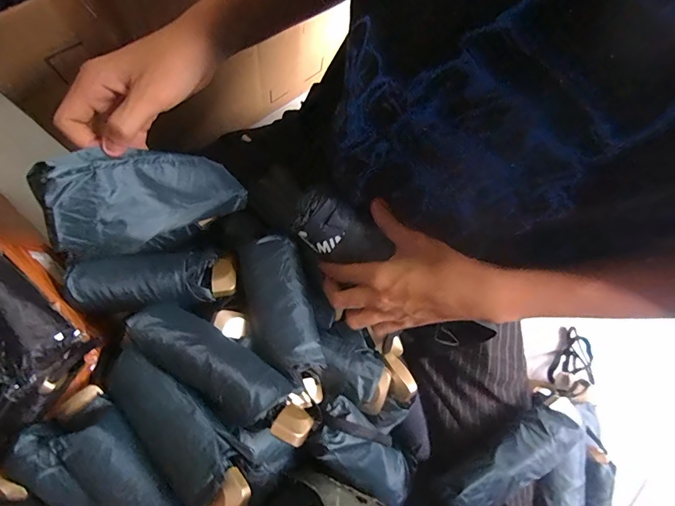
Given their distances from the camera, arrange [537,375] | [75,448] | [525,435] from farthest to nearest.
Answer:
1. [537,375]
2. [525,435]
3. [75,448]

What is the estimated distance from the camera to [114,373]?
0.363 m

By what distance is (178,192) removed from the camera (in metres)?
0.307

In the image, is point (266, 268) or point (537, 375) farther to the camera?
point (537, 375)

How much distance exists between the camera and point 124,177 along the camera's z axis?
0.273 meters

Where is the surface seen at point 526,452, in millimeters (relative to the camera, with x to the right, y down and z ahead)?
(197, 211, 439)

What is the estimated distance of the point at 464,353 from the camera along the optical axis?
508 mm

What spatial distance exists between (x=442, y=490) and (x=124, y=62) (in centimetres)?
49.3

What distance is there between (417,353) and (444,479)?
139 millimetres

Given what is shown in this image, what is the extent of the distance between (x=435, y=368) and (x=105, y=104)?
0.451m

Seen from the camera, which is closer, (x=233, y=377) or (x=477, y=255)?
(x=233, y=377)

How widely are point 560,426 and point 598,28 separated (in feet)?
1.267

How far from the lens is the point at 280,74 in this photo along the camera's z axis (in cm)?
57.7

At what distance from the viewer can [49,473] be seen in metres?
0.310

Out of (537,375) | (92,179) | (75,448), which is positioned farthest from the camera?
(537,375)

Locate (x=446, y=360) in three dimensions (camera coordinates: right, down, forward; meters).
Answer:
(0.134, 0.134, 0.510)

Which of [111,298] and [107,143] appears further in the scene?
[111,298]

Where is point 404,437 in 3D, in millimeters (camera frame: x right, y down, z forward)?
(75, 212, 463)

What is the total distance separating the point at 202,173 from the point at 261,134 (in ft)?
0.681

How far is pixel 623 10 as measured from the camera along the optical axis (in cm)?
32.4

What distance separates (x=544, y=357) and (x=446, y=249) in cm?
39.1

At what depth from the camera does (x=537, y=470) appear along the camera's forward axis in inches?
17.34

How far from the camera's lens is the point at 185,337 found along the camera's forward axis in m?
0.334
